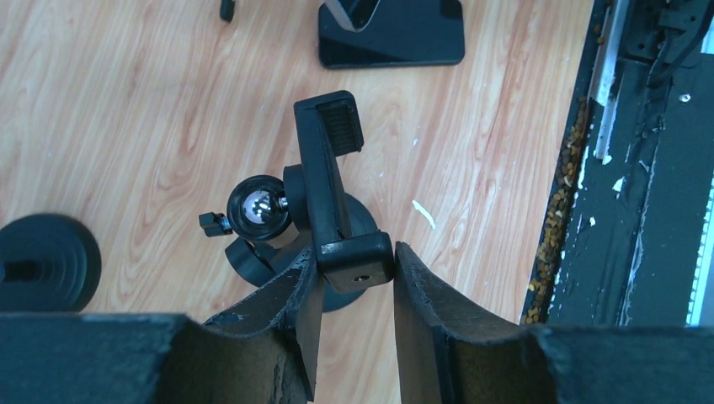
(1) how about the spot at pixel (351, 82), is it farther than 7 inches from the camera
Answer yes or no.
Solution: yes
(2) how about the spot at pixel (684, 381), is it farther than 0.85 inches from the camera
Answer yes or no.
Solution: yes
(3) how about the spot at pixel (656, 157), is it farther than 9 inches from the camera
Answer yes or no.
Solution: yes
